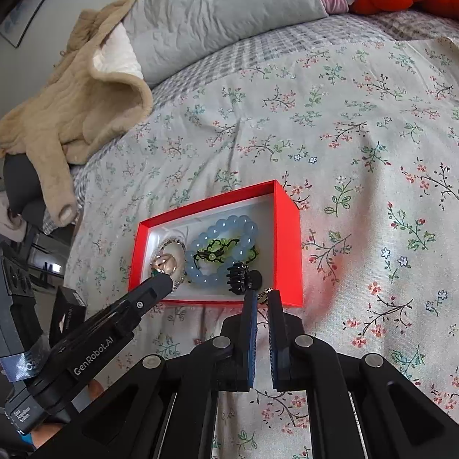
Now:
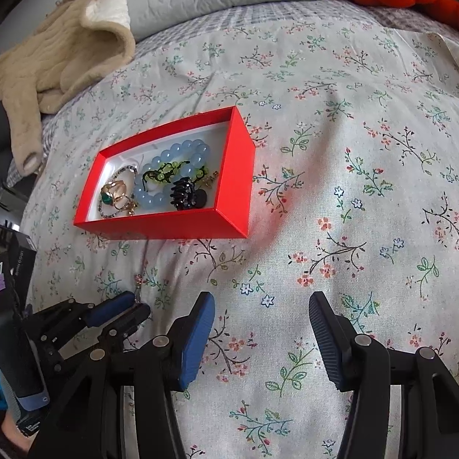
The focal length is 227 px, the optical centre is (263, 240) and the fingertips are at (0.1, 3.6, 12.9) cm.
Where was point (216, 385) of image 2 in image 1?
[281, 436]
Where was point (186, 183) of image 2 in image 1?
[241, 269]
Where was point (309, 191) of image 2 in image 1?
[358, 256]
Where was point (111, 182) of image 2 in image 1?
[160, 256]
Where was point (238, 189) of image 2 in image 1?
[291, 264]
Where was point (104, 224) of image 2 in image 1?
[161, 300]
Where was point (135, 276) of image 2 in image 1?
[194, 341]
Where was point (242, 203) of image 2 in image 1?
[296, 275]
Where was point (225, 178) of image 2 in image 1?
[279, 258]
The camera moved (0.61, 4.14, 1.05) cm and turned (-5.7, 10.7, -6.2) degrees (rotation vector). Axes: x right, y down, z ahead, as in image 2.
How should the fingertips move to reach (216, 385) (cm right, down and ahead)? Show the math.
Same point in image 1: (281, 436)
Lens distortion: too large to triangulate
Depth ≈ 14.0 cm
Right of the camera ≈ -3.5 cm
Down from the camera ≈ 10.7 cm
Offset = (right, down, depth) - fingertips = (-3.5, 10.7, 14.0) - (0.1, 3.6, 12.9) = (-3.6, 7.1, 1.1) cm
Between the fingers? no
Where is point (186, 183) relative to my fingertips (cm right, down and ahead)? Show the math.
Same point in image 1: (241, 269)
Lens distortion: small
Corrected for the turn = (241, 269) rotated by (5.7, -10.7, 6.2) degrees = (195, 242)
Disparity in y = 242 - 183 = 59 px
Pixels from centre = 242 - 240 = 2 px
Depth = (focal length · move down - pixels from centre · move ahead) / disparity = (227 · 4.14 - 2 · 1.05) / 59 = (939.78 - 2.1) / 59 = 937.68 / 59 = 15.9 cm
Right of the camera ≈ -5.7 cm
Down from the camera ≈ -4.2 cm
Offset = (right, down, depth) - fingertips = (-5.7, -4.2, 15.9) - (0.1, 3.6, 12.9) = (-5.8, -7.8, 3.0) cm
Between the fingers? no
